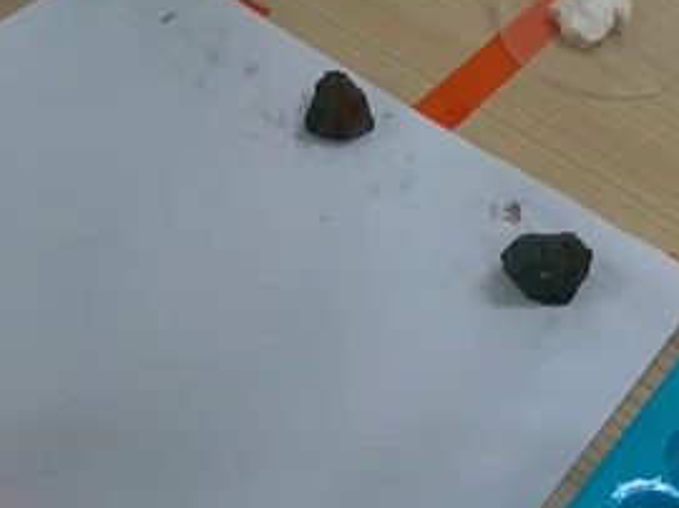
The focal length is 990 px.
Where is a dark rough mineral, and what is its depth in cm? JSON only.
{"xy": [549, 265], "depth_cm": 33.3}
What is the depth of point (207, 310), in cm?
33.3
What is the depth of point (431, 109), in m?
0.40
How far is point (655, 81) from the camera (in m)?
0.41
